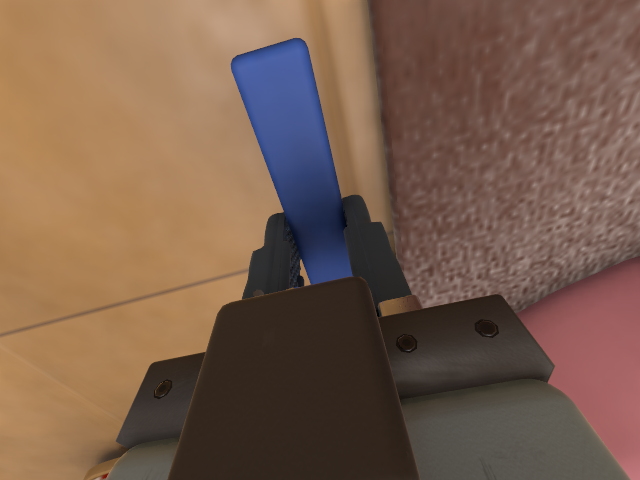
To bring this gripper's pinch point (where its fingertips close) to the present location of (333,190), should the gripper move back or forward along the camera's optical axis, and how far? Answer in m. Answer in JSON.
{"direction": "back", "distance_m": 0.023}

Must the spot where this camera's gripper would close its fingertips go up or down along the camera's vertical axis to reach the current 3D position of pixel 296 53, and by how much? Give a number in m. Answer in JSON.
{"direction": "up", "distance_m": 0.059}

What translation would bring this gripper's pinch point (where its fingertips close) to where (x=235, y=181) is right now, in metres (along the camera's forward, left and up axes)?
(0.082, 0.071, 0.041)

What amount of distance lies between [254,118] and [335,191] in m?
0.05

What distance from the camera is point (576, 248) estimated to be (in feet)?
1.00

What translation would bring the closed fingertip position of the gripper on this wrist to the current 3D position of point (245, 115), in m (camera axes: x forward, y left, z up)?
(0.054, 0.055, 0.084)

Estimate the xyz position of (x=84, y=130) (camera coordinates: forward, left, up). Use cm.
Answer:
(20.6, 17.0, 7.9)

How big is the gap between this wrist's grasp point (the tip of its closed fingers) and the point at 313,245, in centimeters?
1.2

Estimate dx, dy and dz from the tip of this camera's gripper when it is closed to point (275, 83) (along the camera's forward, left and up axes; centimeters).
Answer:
(-5.0, 1.7, 5.1)

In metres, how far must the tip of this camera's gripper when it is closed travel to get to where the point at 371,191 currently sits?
0.12

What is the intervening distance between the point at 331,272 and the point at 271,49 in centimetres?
11.0

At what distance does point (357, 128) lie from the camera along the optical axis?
226mm

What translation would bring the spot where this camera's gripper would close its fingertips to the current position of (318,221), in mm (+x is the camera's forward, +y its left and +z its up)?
(-13, 1, 1)

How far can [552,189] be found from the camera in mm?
257

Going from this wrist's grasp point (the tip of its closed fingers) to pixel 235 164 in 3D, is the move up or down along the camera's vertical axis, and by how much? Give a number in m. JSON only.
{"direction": "up", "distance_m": 0.053}

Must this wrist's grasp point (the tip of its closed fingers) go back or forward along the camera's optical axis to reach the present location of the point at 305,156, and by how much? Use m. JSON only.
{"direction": "back", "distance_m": 0.033}

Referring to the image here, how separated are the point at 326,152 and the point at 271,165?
25 millimetres

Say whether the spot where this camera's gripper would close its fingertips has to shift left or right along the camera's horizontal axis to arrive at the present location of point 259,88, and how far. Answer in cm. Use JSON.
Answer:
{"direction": "left", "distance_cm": 2.3}

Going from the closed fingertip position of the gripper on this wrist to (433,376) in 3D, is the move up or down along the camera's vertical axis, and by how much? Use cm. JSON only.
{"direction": "down", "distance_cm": 3.6}

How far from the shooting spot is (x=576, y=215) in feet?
0.91
